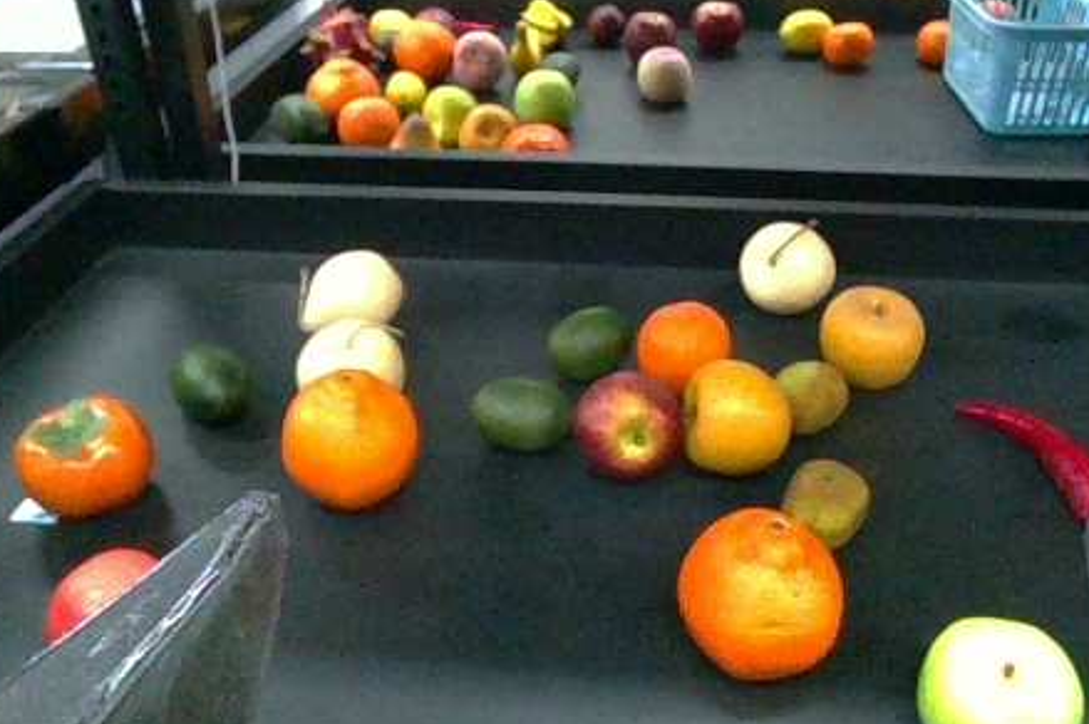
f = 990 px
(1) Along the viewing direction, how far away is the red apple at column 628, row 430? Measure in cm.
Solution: The depth is 72.0 centimeters.
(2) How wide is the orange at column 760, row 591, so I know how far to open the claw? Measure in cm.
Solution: Close to 10.0 centimeters.
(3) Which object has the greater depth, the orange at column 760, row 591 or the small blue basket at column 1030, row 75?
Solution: The small blue basket is further.
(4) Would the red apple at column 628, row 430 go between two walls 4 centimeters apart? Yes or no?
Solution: no
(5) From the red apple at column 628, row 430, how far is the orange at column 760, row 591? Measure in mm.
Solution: That's roughly 188 millimeters.
